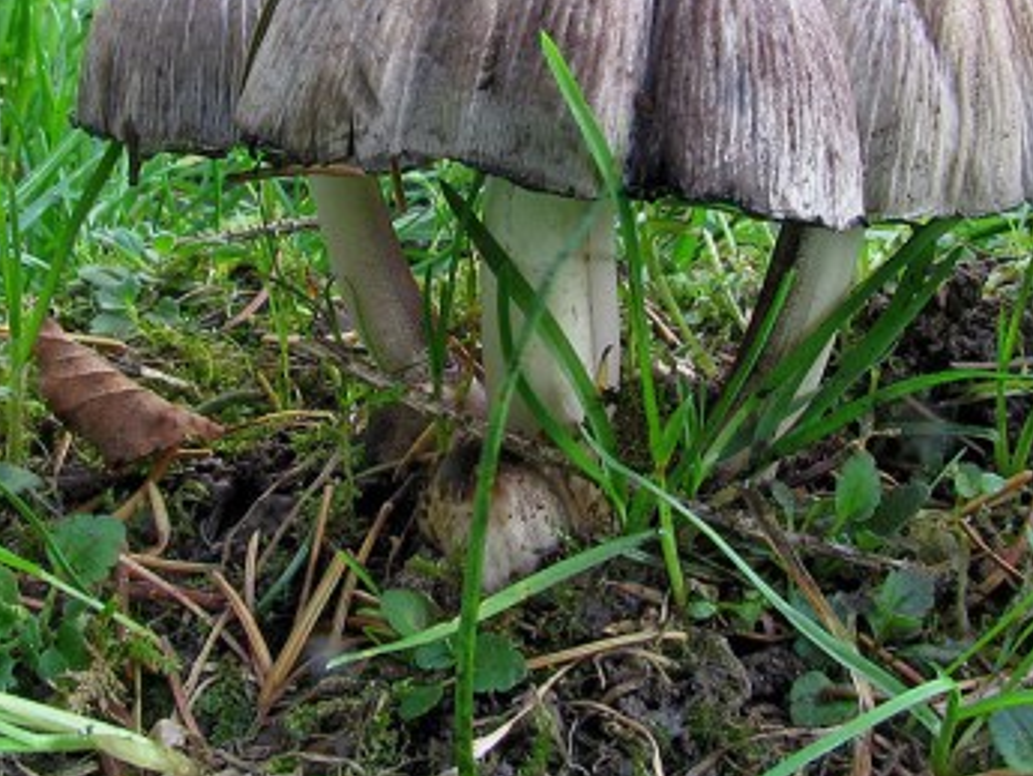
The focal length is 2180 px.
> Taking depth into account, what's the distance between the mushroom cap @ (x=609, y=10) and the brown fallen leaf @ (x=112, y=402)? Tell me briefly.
I get 0.093 m.
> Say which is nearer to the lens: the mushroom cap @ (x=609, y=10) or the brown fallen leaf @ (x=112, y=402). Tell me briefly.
The mushroom cap is closest.
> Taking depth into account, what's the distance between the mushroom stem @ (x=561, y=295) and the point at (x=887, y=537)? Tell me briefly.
They're about 0.044 m apart.
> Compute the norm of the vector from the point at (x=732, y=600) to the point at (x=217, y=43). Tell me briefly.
Approximately 0.081 m.
